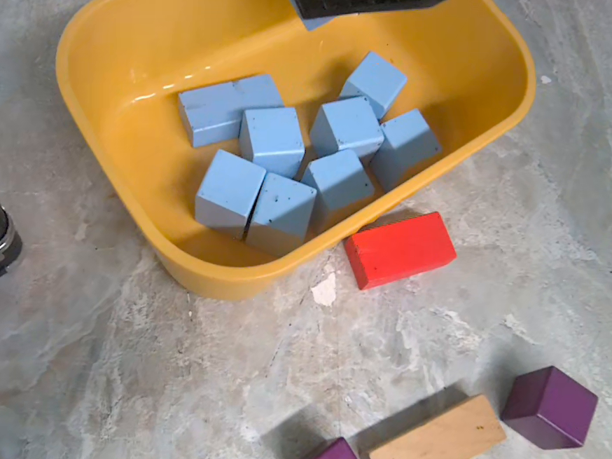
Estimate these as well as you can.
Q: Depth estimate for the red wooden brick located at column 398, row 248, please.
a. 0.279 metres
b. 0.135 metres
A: a
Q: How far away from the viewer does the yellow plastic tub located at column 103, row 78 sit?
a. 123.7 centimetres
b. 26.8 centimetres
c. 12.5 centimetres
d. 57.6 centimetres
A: b
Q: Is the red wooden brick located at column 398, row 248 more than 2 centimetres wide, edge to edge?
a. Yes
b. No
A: a
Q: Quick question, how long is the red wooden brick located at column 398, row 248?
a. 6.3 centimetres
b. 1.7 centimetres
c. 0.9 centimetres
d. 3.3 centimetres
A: a
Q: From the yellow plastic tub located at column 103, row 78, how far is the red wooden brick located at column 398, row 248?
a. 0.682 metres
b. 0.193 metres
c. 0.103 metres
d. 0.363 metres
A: b
